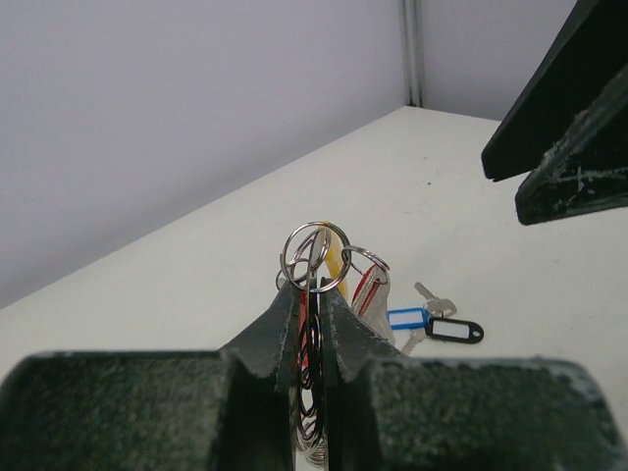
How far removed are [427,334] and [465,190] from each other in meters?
0.242

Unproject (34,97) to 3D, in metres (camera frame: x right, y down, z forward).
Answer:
(-0.351, -0.178, 0.478)

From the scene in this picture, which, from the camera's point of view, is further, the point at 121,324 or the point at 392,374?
the point at 121,324

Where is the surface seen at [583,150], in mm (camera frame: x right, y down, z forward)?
(77, -26, 109)

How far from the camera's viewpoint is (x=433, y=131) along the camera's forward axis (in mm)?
668

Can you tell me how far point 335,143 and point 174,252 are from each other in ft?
1.167

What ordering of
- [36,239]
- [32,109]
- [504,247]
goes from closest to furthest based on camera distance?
[504,247] < [32,109] < [36,239]

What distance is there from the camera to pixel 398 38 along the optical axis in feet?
2.500

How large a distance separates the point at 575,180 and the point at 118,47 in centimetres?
57.2

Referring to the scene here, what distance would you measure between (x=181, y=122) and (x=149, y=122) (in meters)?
0.046

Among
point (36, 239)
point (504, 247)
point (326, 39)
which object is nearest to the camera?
point (504, 247)

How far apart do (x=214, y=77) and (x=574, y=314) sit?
558mm

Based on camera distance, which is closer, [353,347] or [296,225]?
[353,347]

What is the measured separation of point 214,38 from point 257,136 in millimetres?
164

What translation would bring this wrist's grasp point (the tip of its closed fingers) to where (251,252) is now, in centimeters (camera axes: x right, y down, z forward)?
(-8.1, -0.1, 34.8)

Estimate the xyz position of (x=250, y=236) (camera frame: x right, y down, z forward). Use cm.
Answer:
(-8.7, -0.3, 52.8)

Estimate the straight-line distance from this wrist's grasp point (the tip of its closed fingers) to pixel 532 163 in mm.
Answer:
102

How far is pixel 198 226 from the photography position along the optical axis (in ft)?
1.911

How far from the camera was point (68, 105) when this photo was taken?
1.640 ft

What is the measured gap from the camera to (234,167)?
665 millimetres

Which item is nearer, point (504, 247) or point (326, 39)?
point (504, 247)

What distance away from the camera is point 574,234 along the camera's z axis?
0.395 m

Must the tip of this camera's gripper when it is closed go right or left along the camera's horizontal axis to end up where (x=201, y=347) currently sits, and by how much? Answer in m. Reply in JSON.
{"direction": "left", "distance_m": 0.113}

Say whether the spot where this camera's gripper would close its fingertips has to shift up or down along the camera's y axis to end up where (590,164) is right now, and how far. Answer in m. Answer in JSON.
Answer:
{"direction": "up", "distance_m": 0.040}

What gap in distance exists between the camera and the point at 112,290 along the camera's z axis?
498 millimetres

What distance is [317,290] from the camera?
0.126 metres

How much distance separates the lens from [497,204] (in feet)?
1.520
